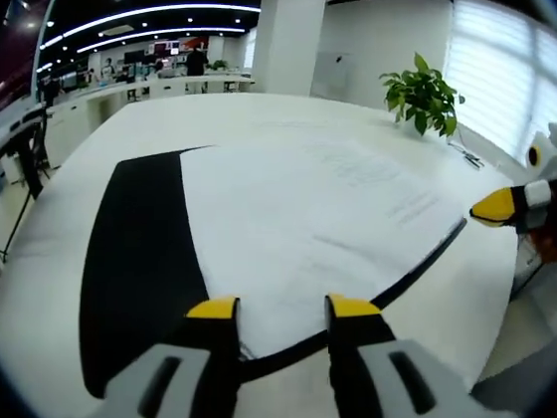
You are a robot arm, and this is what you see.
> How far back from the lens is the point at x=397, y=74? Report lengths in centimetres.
The camera is 70.2 cm from the point at x=397, y=74.
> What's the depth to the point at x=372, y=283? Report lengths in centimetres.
Approximately 14.4 cm.
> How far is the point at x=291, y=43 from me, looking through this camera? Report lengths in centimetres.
213.6 cm.
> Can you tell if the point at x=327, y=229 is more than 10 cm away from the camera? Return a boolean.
True
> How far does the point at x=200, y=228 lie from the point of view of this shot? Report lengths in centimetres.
About 17.6 cm.
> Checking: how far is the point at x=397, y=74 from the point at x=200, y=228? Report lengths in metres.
Straight line: 1.031 m.
